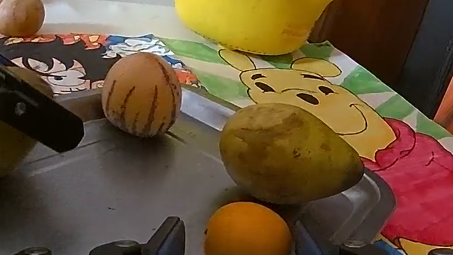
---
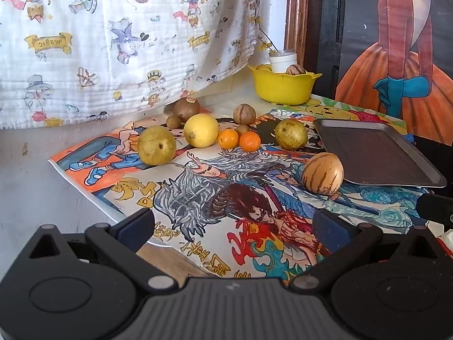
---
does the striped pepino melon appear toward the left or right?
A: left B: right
B
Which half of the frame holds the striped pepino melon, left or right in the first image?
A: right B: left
B
